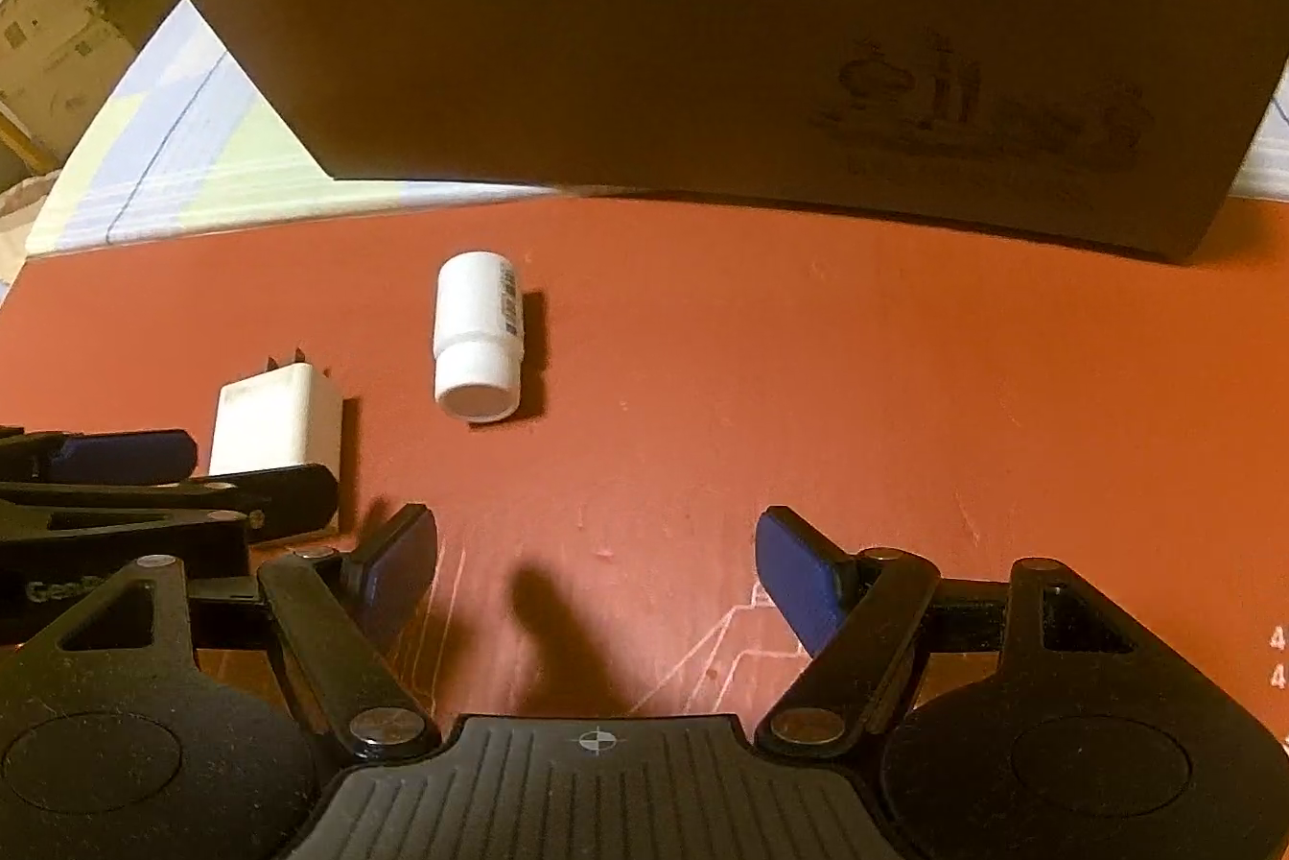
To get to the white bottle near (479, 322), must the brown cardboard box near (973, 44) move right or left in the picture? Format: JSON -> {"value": "left"}
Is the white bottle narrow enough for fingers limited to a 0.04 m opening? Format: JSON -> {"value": true}
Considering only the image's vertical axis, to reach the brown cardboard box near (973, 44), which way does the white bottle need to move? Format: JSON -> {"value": "up"}
